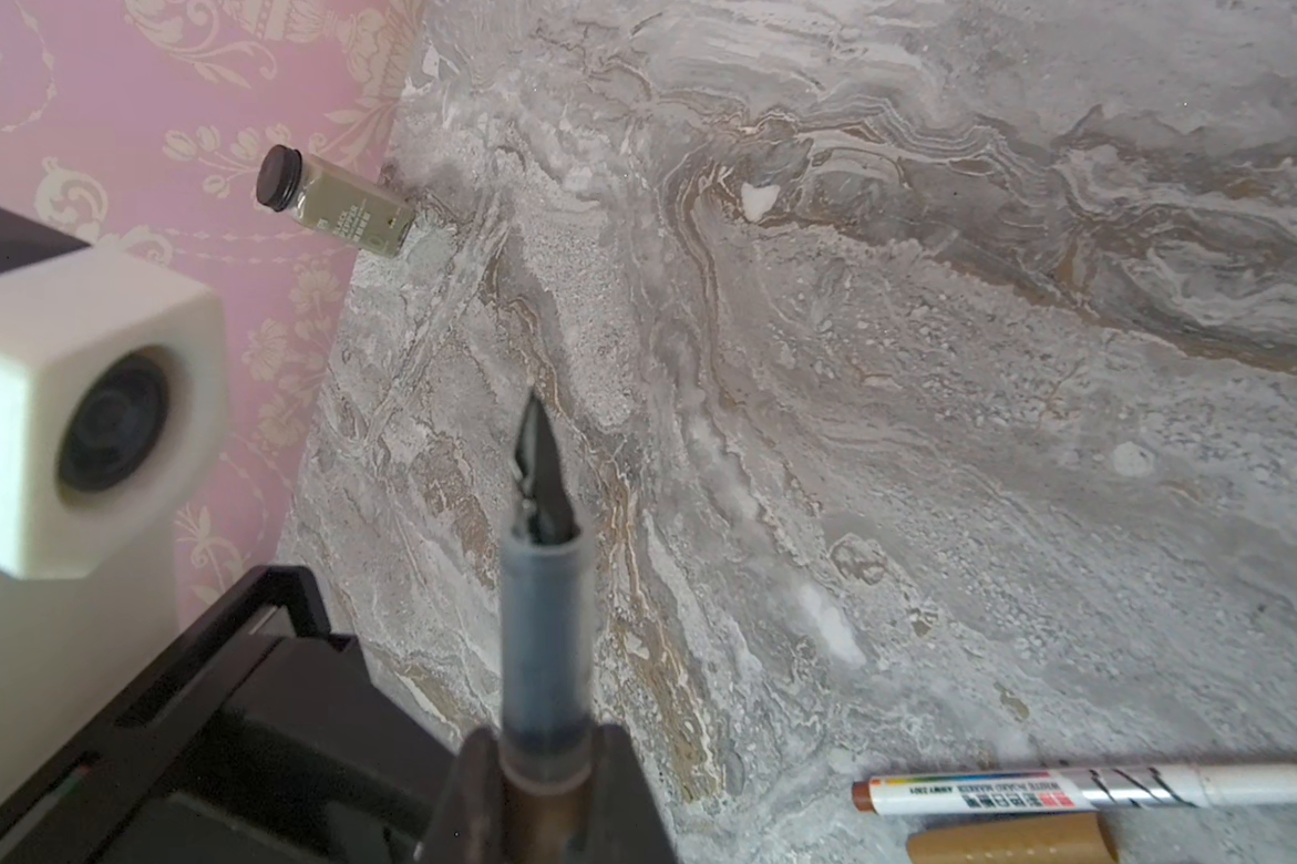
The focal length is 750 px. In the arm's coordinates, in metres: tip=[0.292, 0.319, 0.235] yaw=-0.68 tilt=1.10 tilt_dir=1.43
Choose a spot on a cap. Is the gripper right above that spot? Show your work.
Cap: pixel (1031, 851)
Going straight down, the gripper lands at: (1026, 712)
Error right in the picture ≈ -0.004 m
Error up in the picture ≈ -0.035 m
Picture right, in the arm's axes = (cos(yaw), sin(yaw)) = (cos(-0.68), sin(-0.68)) = (0.778, -0.629)
Picture up, in the arm's axes = (-sin(yaw), cos(yaw)) = (0.629, 0.778)
Move = error right × picture right + error up × picture up = -0.004 × (0.778, -0.629) + (-0.035) × (0.629, 0.778) = (-0.025, -0.025) m
Goal = tip + move = (0.292, 0.319) + (-0.025, -0.025) = (0.267, 0.294) m
Distance to move = √((-0.025)² + (-0.025)²) = 0.035 m
Lined up (within 0.02 m)? 0.035 ≥ 0.02, so no
